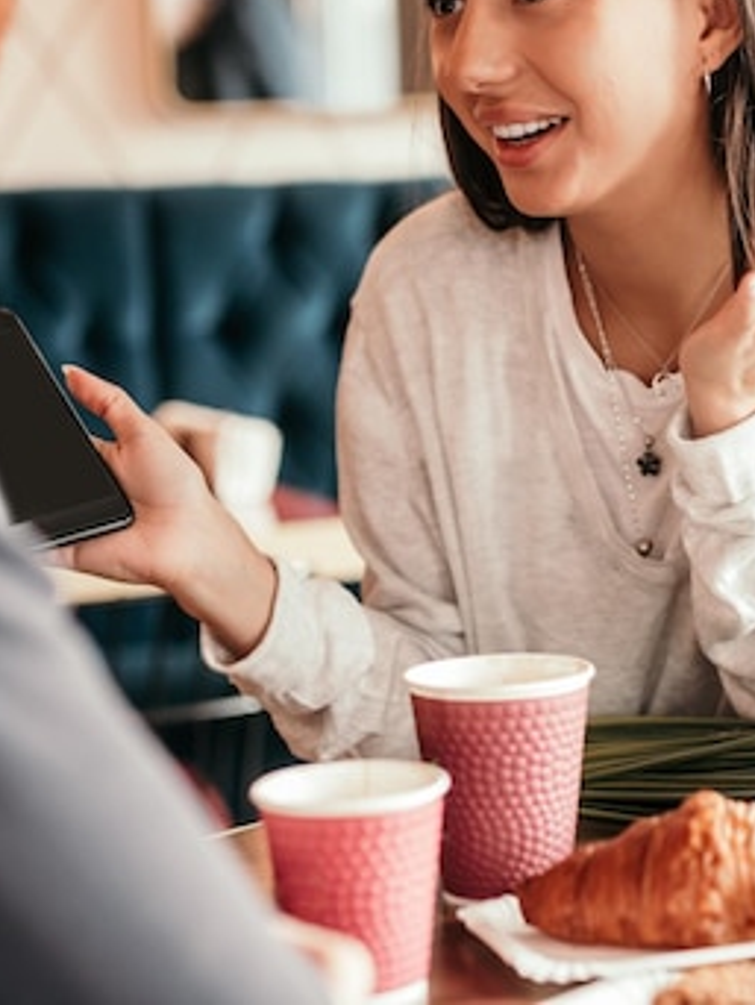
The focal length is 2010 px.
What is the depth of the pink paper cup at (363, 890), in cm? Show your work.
Endpoints: (379, 759), (379, 995)
Actual span: about 10.4 cm
Span in pixels = 995 - 759 = 236 px
Depth = focal length * actual span / span in pixels = 2010 * 10.4 / 236 = 88.6 cm
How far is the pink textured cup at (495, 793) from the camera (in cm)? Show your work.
Endpoints: (498, 653), (498, 897)
Actual span: about 12.4 cm
Span in pixels = 897 - 653 = 244 px
Depth = focal length * actual span / span in pixels = 2010 * 12.4 / 244 = 102.1 cm
